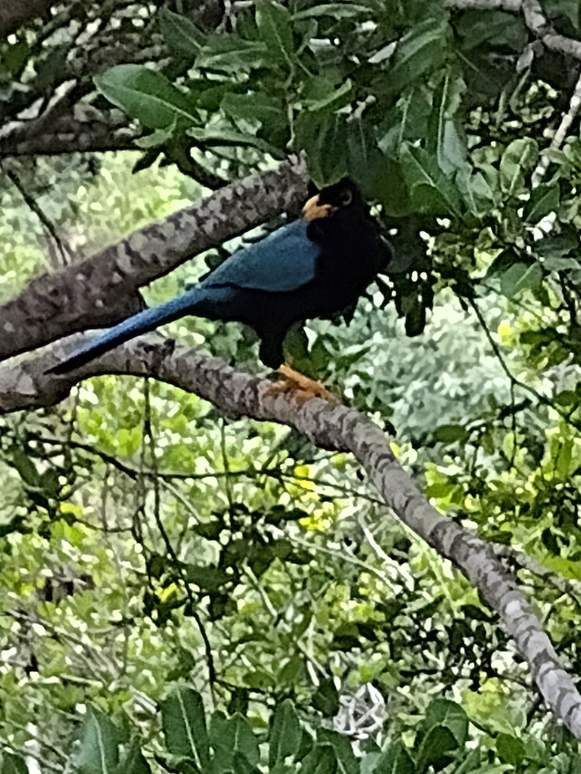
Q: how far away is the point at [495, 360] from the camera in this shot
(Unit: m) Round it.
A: Estimated at 1.36 metres.
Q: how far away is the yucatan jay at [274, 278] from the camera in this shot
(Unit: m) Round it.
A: Estimated at 1.31 metres.
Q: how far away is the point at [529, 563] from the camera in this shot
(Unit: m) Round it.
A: Estimated at 1.33 metres.
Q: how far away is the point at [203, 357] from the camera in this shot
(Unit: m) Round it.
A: Estimated at 1.36 metres.
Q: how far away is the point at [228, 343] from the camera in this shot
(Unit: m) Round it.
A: Estimated at 1.37 metres.
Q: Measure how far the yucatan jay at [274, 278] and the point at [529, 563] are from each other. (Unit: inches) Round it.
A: Straight line: 14 inches.
